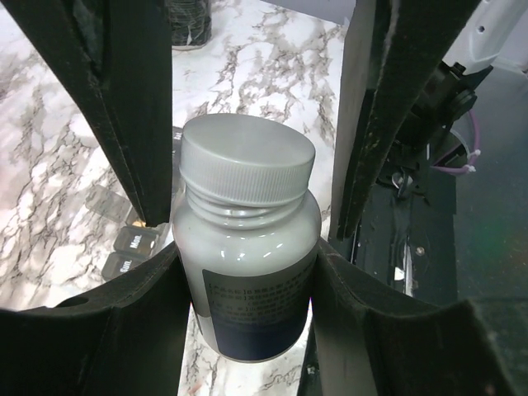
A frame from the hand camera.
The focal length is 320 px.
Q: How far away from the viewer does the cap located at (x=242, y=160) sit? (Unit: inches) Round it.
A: 3 inches
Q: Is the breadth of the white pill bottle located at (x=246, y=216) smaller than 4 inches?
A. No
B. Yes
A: B
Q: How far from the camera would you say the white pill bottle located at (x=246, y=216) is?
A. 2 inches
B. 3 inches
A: B
